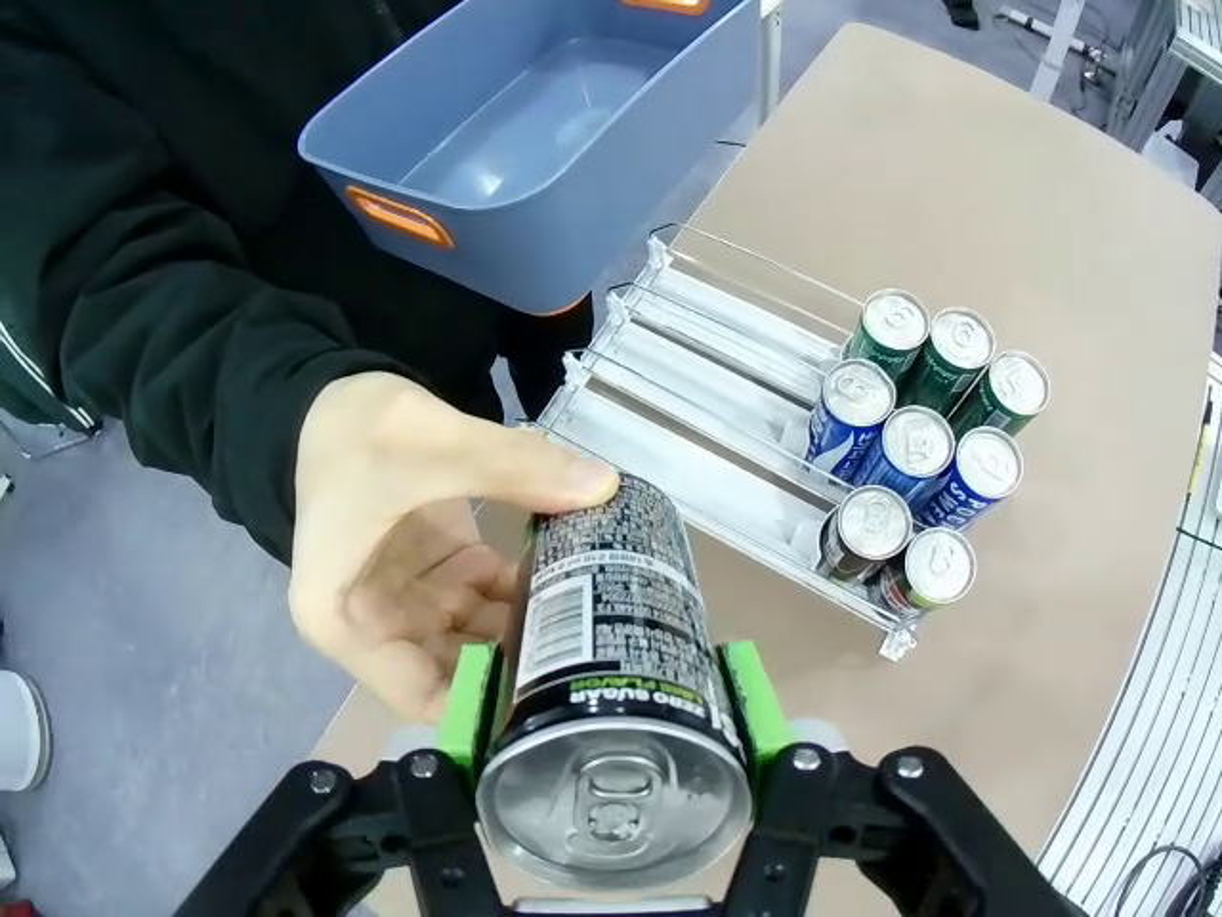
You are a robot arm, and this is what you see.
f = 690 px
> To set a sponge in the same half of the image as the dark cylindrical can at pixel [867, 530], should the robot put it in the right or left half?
Right.
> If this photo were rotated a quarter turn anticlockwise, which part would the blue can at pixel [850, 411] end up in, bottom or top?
Top.
